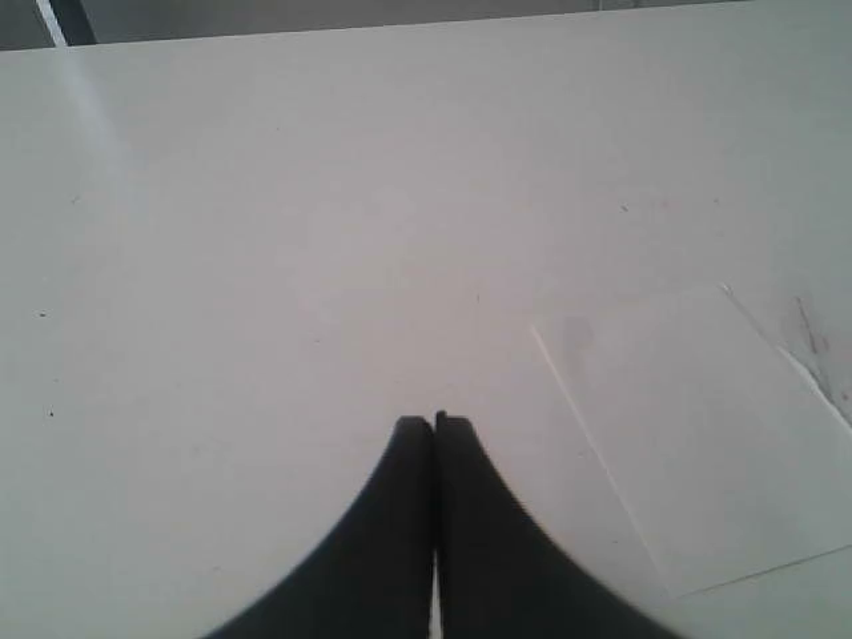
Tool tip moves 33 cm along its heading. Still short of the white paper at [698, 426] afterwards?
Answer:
No
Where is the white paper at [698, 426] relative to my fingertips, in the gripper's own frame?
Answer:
Right 11.3 cm / down 8.0 cm / forward 13.9 cm
